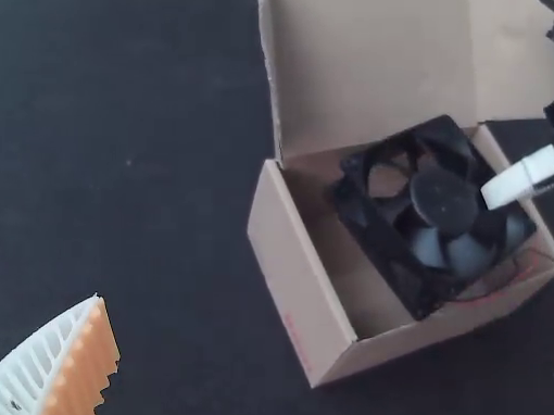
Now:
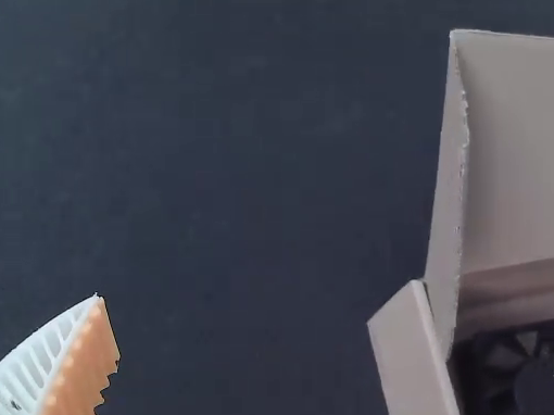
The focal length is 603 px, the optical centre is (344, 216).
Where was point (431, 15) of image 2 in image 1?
out of view
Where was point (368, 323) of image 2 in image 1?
[248, 231]
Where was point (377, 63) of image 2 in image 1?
[237, 38]
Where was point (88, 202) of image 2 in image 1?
[10, 170]
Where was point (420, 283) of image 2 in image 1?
[273, 161]
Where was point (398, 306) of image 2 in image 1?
[260, 195]
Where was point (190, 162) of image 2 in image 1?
[88, 129]
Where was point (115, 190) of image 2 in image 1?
[31, 158]
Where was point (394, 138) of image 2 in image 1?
[256, 91]
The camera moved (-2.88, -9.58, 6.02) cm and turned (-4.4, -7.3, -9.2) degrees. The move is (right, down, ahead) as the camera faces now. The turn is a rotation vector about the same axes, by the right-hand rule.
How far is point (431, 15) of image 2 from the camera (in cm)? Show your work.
In image 1: out of view, so can't triangulate
Depth by eye ≈ 52.4 cm
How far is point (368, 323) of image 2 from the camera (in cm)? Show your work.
In image 1: (248, 231)
Lens distortion: small
Without the rotation = (248, 231) rotated by (4.4, 7.3, 9.2) degrees = (328, 176)
Disparity in y = 176 - 323 = -147 px
Pixels from centre = 176 - 216 = -40 px
Depth = (focal length * move down - pixels from centre * move ahead) / disparity = (603 * (-9.58) - (-40) * 6.02) / (-147) = (-5776.74 - (-240.8)) / (-147) = -5535.94 / (-147) = 37.7 cm
